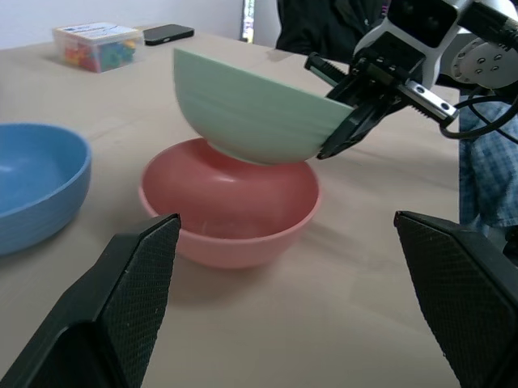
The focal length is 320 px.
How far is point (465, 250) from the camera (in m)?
0.069
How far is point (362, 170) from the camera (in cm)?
36.5
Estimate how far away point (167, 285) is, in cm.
8.9
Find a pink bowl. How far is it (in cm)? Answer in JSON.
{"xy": [245, 212], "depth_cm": 28.1}
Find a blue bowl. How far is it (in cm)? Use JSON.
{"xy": [45, 159], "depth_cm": 28.1}
